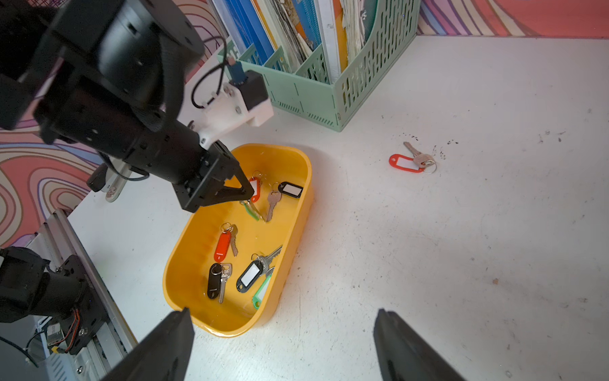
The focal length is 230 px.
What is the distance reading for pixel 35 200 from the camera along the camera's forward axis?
51.7cm

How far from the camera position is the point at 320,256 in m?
0.318

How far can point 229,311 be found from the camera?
1.009 ft

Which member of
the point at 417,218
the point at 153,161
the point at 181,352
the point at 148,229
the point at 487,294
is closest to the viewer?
the point at 181,352

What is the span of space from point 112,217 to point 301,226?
45.5cm

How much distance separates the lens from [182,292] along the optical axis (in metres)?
0.306

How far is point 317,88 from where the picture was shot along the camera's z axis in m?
0.365

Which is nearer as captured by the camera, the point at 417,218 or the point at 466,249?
the point at 466,249

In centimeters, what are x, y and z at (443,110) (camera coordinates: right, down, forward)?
(21.6, -11.7, 38.0)

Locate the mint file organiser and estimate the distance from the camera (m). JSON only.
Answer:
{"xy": [324, 97], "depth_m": 0.370}

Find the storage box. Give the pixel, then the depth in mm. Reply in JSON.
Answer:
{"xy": [191, 271], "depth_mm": 334}

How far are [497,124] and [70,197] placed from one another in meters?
0.940

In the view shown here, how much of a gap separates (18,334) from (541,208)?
0.843 metres

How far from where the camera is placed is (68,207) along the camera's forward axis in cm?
57.2

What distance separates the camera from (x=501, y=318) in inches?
9.57

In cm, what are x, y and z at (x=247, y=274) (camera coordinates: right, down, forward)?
(-8.5, 11.5, 32.8)

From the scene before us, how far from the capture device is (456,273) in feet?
0.887

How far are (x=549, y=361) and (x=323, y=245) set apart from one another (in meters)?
0.231

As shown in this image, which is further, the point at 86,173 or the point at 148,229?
the point at 86,173

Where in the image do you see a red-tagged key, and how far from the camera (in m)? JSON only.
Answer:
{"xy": [410, 161], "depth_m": 0.351}
